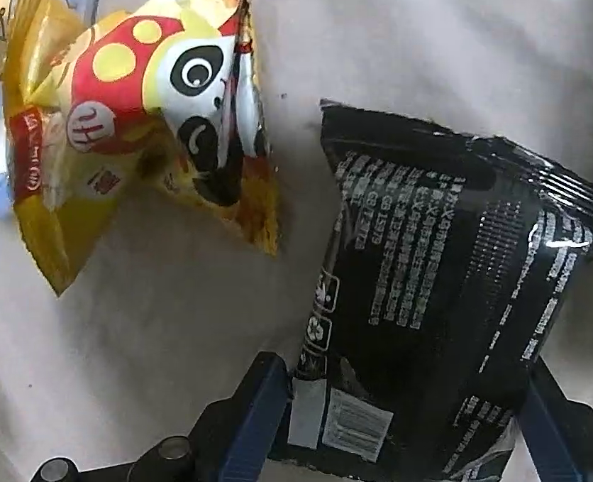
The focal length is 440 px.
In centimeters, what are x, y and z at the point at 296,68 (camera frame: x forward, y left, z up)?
(10.0, 0.1, 4.1)

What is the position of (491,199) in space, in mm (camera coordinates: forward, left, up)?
(79, -37, 8)

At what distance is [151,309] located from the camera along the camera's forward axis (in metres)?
0.131

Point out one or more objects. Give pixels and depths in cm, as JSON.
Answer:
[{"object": "black snack bag", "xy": [443, 292], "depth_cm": 8.6}, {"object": "yellow panda bag", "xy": [153, 122], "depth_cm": 9.8}]

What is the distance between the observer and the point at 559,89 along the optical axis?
3.35 inches

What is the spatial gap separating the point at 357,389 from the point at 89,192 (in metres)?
0.084

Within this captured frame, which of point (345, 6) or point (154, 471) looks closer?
point (154, 471)

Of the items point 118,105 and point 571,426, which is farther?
point 118,105

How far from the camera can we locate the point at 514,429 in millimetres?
93

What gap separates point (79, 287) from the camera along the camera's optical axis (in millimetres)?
139

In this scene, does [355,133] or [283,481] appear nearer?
[355,133]

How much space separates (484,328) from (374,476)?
56 millimetres

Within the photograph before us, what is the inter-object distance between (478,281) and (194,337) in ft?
0.280

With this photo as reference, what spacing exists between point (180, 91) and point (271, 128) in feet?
0.083

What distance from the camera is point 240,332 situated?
125 mm

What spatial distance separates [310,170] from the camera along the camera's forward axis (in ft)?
0.357

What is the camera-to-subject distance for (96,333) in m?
0.142

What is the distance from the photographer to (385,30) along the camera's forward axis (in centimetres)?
9.1
